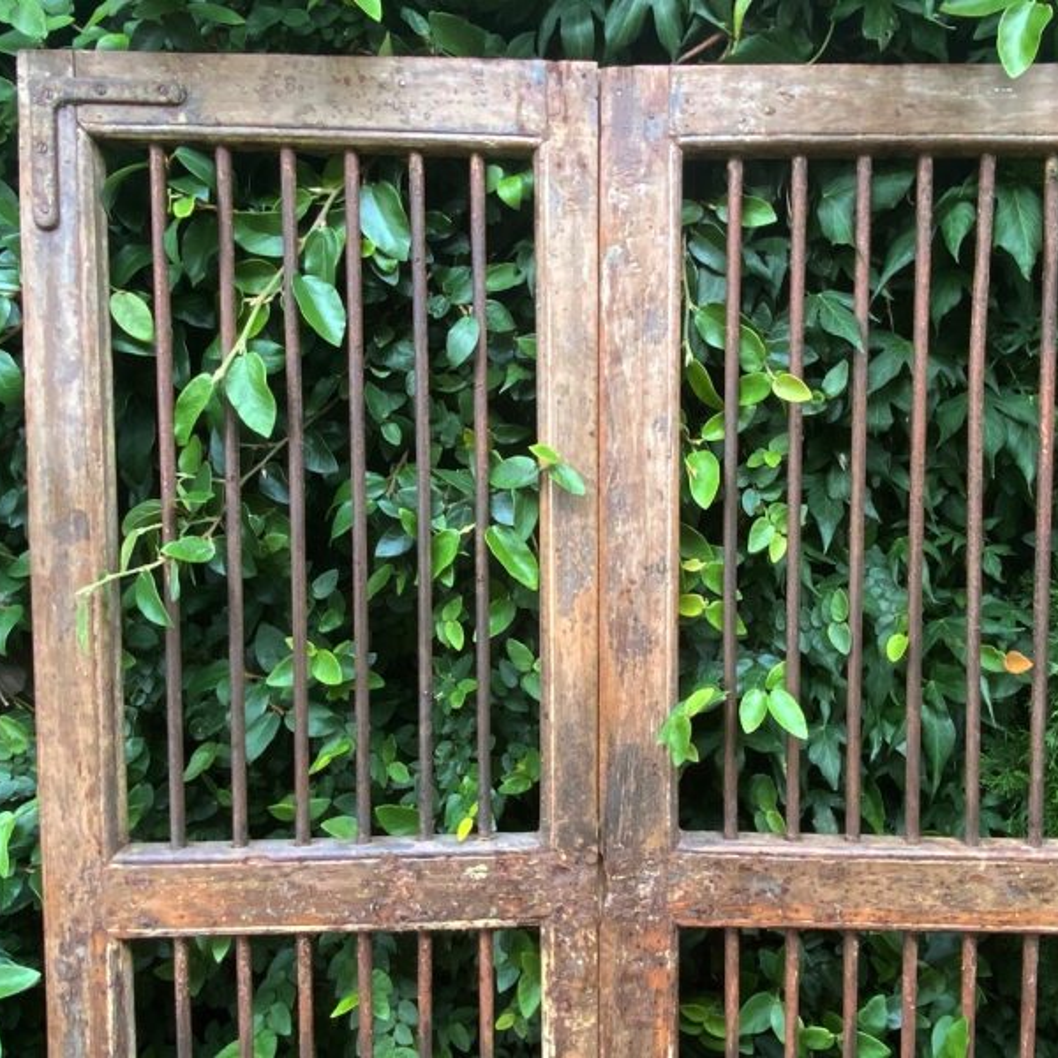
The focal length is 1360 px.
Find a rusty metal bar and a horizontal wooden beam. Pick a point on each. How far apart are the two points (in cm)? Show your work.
Rusty metal bar: pixel (170, 496), depth ≈ 129.3 cm
Horizontal wooden beam: pixel (339, 887), depth ≈ 131.0 cm
Offset across the image ≈ 40.8 cm
Depth offset = 131.0 - 129.3 = 1.7 cm
Total distance = sqrt(offset across the image^2 + depth offset^2) = sqrt(40.8^2 + 1.7^2) = 40.8 cm
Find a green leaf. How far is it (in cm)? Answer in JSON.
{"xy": [1020, 226], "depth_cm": 130.8}
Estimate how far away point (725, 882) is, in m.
1.32
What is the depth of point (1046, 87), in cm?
126.8
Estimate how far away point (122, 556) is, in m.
1.28
